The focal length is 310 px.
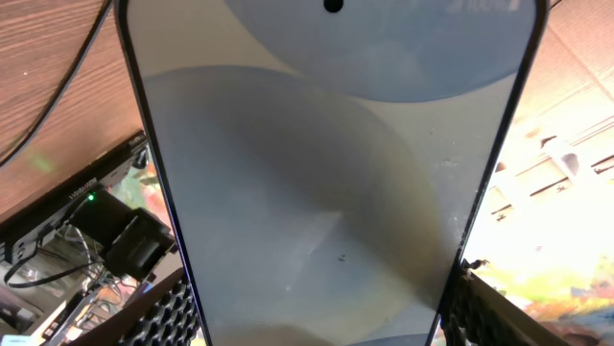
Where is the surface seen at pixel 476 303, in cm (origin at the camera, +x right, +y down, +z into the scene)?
(4.6, 3.5, 8.4)

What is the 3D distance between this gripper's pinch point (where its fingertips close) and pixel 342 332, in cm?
2.2

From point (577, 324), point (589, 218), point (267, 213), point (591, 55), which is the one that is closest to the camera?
point (267, 213)

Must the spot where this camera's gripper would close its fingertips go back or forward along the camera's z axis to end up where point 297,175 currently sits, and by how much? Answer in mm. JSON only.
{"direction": "back", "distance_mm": 21}

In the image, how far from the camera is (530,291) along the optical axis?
106.2 centimetres

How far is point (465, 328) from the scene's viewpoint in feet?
0.290

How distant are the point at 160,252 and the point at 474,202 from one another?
43.0cm

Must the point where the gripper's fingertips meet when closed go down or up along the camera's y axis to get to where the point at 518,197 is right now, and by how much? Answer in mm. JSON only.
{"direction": "down", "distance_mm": 33}

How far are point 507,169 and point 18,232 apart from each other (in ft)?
3.270

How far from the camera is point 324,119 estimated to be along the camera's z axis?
0.222 feet

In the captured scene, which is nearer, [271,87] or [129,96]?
[271,87]

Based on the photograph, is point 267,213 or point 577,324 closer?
point 267,213

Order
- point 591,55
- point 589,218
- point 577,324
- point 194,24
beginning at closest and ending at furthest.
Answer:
point 194,24, point 591,55, point 589,218, point 577,324

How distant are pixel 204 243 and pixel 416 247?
0.187 feet

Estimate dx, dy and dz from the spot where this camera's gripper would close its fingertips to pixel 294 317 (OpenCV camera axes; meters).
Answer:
(-0.003, 0.011, 0.002)

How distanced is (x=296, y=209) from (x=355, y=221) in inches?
0.61

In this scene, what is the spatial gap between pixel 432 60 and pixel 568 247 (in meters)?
1.157

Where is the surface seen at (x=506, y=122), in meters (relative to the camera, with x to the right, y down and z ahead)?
(0.043, -0.011, 0.067)

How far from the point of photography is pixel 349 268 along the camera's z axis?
0.088 m

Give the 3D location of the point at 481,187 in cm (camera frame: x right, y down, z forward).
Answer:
(4.2, 0.3, 7.5)

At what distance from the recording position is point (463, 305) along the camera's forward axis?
0.090m

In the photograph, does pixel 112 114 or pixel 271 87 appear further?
pixel 112 114

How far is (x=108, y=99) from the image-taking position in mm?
366

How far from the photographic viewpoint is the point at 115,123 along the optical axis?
426mm

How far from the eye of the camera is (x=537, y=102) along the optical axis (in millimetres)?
717

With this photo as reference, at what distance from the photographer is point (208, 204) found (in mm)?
78

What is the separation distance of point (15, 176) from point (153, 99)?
0.361 metres
